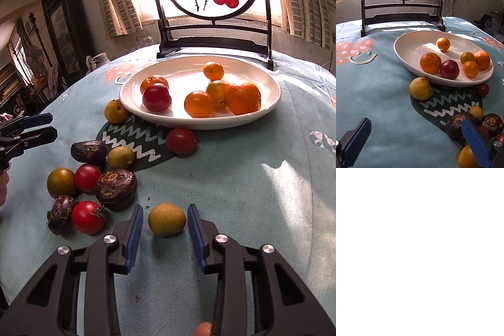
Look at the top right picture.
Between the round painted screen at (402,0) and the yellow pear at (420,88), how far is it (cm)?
43.0 centimeters

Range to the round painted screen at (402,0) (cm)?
41.3 centimeters

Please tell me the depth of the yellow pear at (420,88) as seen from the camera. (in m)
0.190 meters

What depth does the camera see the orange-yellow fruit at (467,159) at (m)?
0.111 meters

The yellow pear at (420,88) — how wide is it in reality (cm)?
3.5 centimeters

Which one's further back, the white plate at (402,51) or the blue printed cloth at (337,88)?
the white plate

